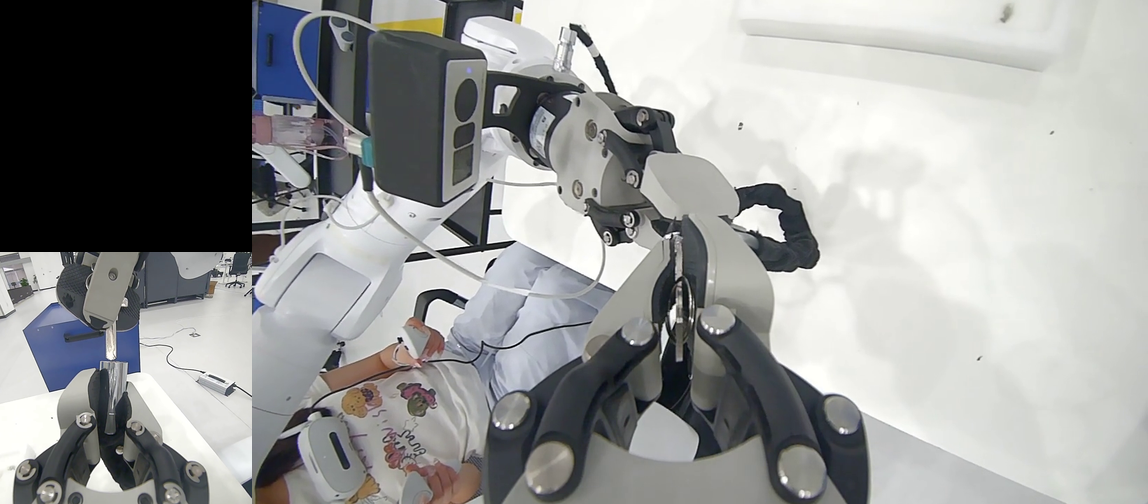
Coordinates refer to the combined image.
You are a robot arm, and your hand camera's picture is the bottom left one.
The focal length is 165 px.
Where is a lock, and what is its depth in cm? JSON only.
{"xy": [114, 373], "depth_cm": 10.6}
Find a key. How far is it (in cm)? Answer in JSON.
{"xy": [111, 346], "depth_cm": 11.1}
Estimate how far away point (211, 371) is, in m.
1.645
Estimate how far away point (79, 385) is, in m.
0.102
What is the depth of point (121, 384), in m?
0.108
